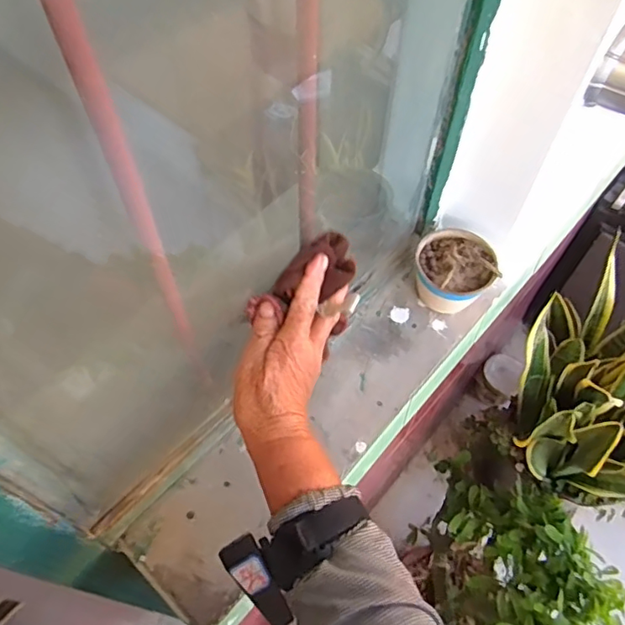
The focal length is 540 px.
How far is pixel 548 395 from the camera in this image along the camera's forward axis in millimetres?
1052

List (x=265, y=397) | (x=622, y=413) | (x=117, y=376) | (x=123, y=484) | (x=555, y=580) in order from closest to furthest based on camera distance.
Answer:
(x=265, y=397) < (x=123, y=484) < (x=117, y=376) < (x=555, y=580) < (x=622, y=413)

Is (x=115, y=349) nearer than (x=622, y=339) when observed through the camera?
Yes

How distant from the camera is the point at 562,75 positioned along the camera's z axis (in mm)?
476

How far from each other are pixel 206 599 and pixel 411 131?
19.51 inches

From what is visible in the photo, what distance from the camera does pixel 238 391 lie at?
0.444 meters

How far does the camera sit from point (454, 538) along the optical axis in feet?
3.780

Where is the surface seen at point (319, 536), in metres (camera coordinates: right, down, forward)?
(0.005, 0.159, 0.387)

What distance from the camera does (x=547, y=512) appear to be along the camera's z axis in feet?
3.480

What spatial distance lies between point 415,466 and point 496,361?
1.242 ft

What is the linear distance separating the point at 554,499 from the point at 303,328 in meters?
0.922

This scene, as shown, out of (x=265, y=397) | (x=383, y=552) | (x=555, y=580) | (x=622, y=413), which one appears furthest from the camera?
(x=622, y=413)

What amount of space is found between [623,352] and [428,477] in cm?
64.8

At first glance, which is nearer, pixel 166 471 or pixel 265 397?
pixel 265 397

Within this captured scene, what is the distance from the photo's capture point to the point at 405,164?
23.63 inches

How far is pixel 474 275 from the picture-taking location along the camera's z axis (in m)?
0.608

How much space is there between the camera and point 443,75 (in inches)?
19.54

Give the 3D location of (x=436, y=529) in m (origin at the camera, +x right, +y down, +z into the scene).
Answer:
(0.278, 0.488, 1.222)

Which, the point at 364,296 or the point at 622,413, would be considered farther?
the point at 622,413

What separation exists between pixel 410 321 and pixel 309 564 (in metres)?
0.331

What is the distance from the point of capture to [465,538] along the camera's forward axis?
44.80 inches

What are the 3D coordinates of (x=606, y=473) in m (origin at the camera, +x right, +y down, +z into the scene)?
(0.540, 0.296, 1.001)

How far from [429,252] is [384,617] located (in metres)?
0.389
